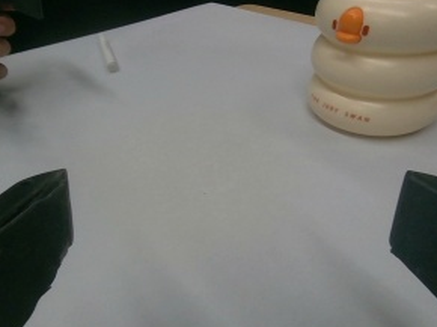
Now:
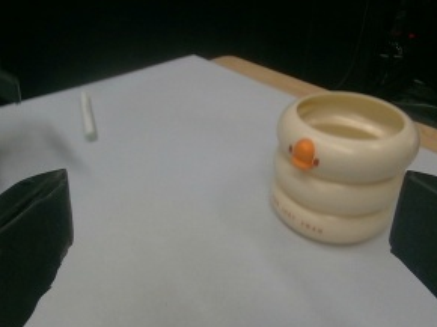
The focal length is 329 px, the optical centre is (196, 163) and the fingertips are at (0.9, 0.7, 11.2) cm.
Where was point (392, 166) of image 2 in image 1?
out of view
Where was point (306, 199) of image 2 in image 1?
[352, 85]
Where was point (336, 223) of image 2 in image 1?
[386, 110]
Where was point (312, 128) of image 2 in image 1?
out of view
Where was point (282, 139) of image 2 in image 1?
[324, 20]
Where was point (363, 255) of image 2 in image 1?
[416, 147]
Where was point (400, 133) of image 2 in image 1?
out of view
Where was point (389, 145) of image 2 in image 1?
out of view
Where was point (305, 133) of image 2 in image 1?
[351, 3]
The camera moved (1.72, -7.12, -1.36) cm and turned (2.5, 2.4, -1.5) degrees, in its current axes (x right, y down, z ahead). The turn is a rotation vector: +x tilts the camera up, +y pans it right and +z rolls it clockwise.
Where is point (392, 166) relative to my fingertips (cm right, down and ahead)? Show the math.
In image 1: out of view, so can't triangulate
Depth ≈ 22.2 cm
Right of the camera = (x − centre x) × depth / focal length = (392 − 196) × 22.2 / 329 = 13.2 cm
Down from the camera = (y − centre y) × depth / focal length = (166 − 163) × 22.2 / 329 = 0.2 cm
Offset = (right, down, depth) − fingertips = (13.2, 0.2, 22.2) − (0.9, 0.7, 11.2) = (12.3, -0.5, 11.0) cm
Would closing now pinch that exact spot? no
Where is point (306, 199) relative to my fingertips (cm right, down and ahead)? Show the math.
In image 1: (352, 85)
Lens distortion: small
Corrected for the turn = (352, 85) rotated by (-2.5, -2.4, 1.5) degrees = (336, 105)
Disparity in y = 105 − 199 = -94 px
Pixels from centre = 105 − 163 = -58 px
Depth = (focal length × move down − pixels from centre × move ahead) / disparity = (329 × (-7.12) − (-58) × (-1.36)) / (-94) = (-2342.48 − 78.88) / (-94) = -2421.36 / (-94) = 25.8 cm
Right of the camera = (x − centre x) × depth / focal length = (306 − 196) × 25.8 / 329 = 8.6 cm
Down from the camera = (y − centre y) × depth / focal length = (199 − 163) × 25.8 / 329 = 2.8 cm
Offset = (right, down, depth) − fingertips = (8.6, 2.8, 25.8) − (0.9, 0.7, 11.2) = (7.7, 2.1, 14.6) cm
Would closing now pinch that exact spot? no
